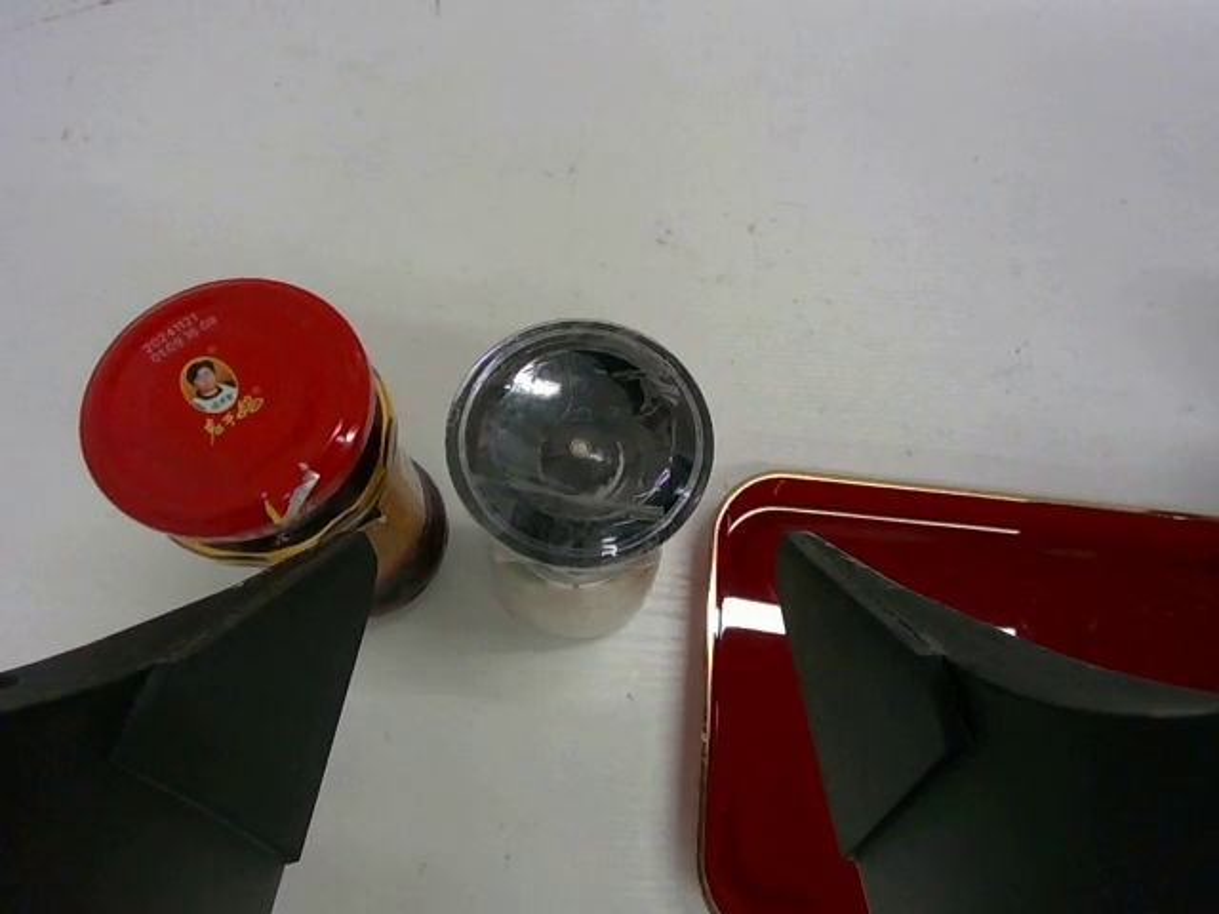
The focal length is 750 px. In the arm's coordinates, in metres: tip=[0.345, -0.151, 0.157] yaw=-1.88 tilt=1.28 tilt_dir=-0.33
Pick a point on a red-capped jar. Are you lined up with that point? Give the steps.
Red-capped jar: pixel (239, 429)
Going straight down, the gripper lands at: (568, 571)
Gap right in the picture ~ -0.076 m
Gap up in the picture ~ 0.029 m
Picture right, in the arm's axes = (cos(yaw), sin(yaw)) = (cos(-1.88), sin(-1.88)) = (-0.304, -0.953)
Picture up, in the arm's axes = (-sin(yaw), cos(yaw)) = (0.953, -0.304)
Move = gap right * picture right + gap up * picture up = -0.076 * (-0.304, -0.953) + 0.029 * (0.953, -0.304) = (0.051, 0.064) m
Goal = tip + move = (0.345, -0.151) + (0.051, 0.064) = (0.396, -0.087) m
Length of the move = sqrt(0.051**2 + 0.064**2) = 0.082 m
Lined up (within 0.02 m)? 0.082 >= 0.02, so no
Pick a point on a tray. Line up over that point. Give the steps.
Tray: pixel (1107, 585)
Going straight down, the gripper lands at: (568, 571)
Gap right in the picture ~ 0.223 m
Gap up in the picture ~ 0.029 m
Picture right, in the arm's axes = (cos(yaw), sin(yaw)) = (cos(-1.88), sin(-1.88)) = (-0.304, -0.953)
Picture up, in the arm's axes = (-sin(yaw), cos(yaw)) = (0.953, -0.304)
Move = gap right * picture right + gap up * picture up = 0.223 * (-0.304, -0.953) + 0.029 * (0.953, -0.304) = (-0.040, -0.221) m
Goal = tip + move = (0.345, -0.151) + (-0.040, -0.221) = (0.305, -0.372) m
Length of the move = sqrt((-0.040)**2 + (-0.221)**2) = 0.225 m
Lined up before the move (within 0.02 m)? 0.225 >= 0.02, so no
